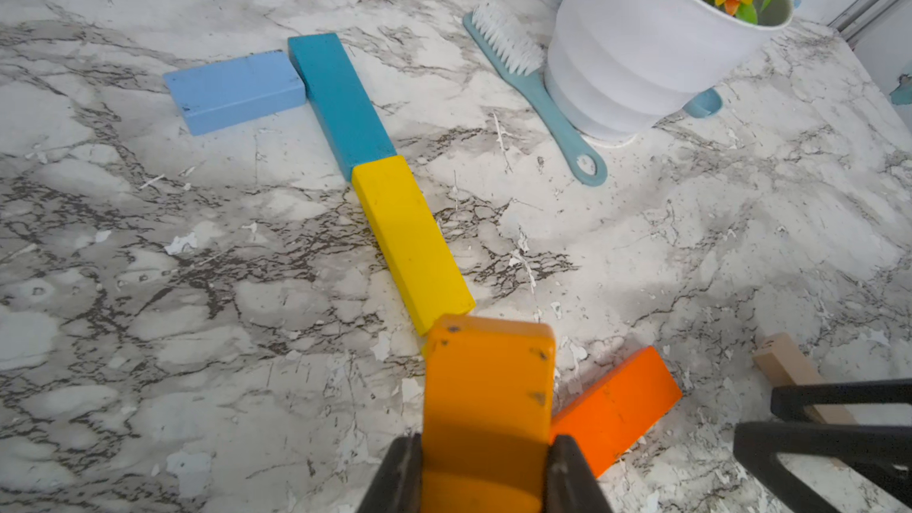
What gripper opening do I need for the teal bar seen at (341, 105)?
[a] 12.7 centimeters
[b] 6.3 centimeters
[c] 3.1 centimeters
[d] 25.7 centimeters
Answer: c
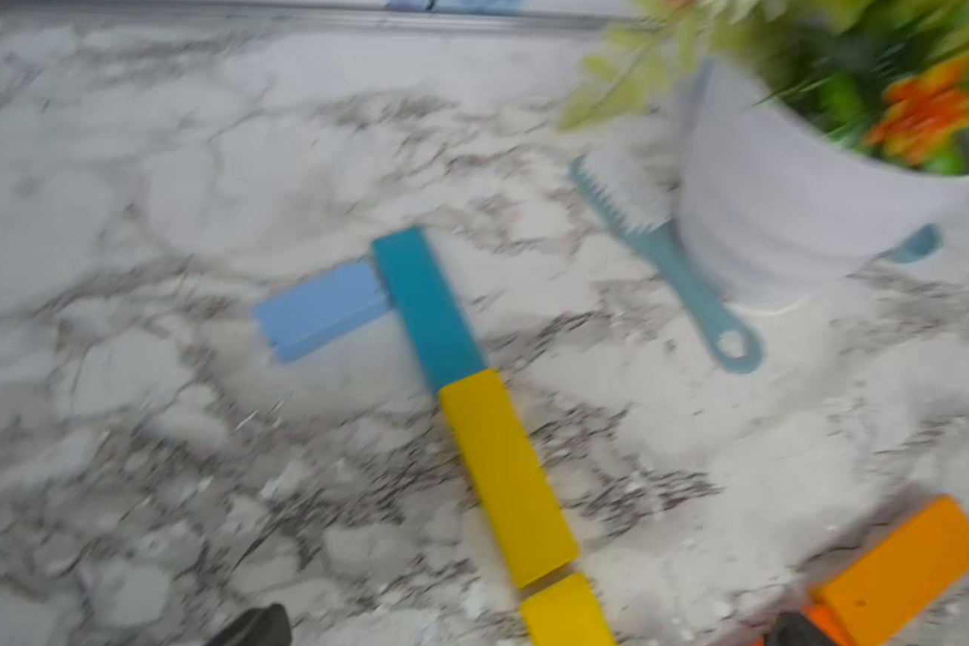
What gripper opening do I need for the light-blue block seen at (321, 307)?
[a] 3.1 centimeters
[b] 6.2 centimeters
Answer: a
